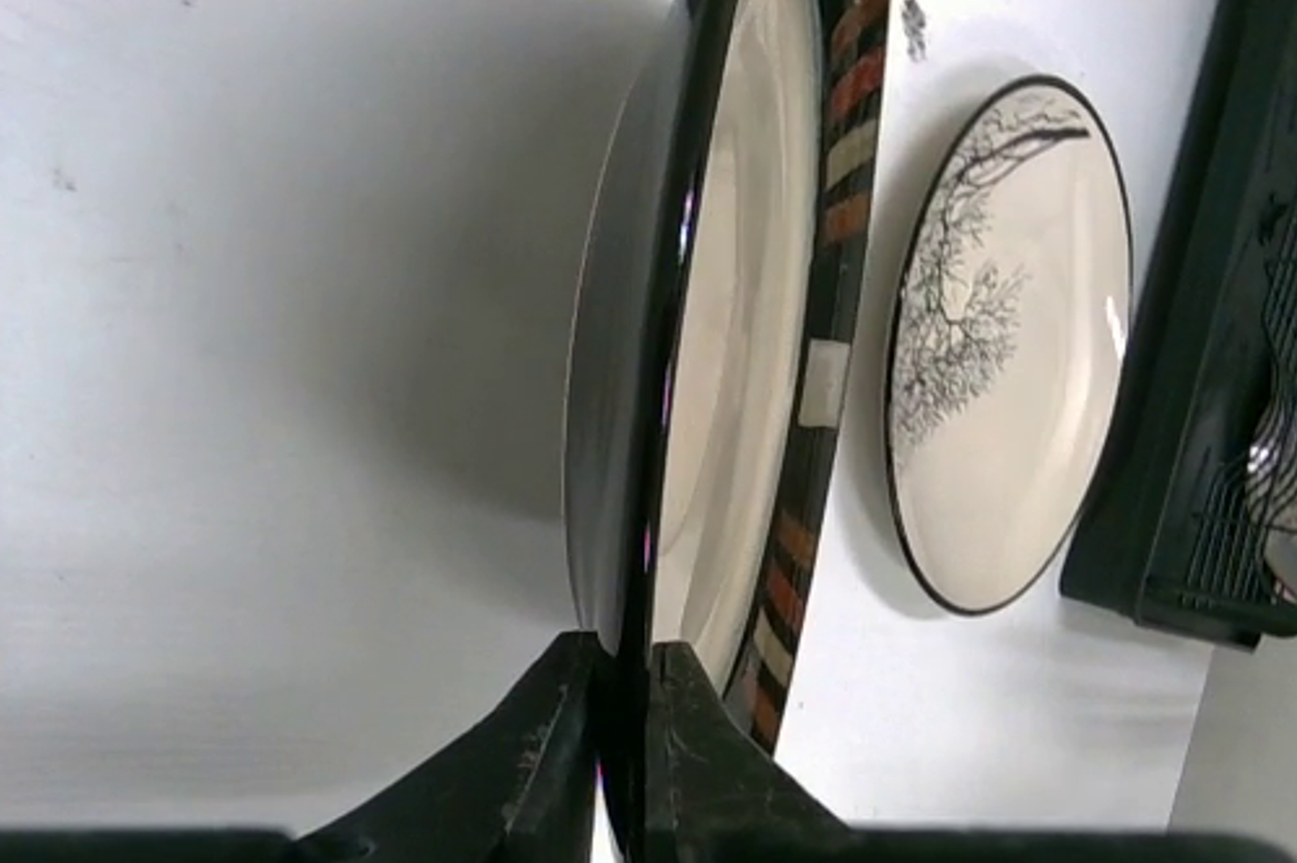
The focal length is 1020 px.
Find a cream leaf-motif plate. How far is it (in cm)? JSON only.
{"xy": [1009, 336], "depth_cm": 42.8}
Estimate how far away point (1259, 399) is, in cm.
66.1
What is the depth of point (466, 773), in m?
0.092
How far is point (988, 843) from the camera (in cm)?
3.4
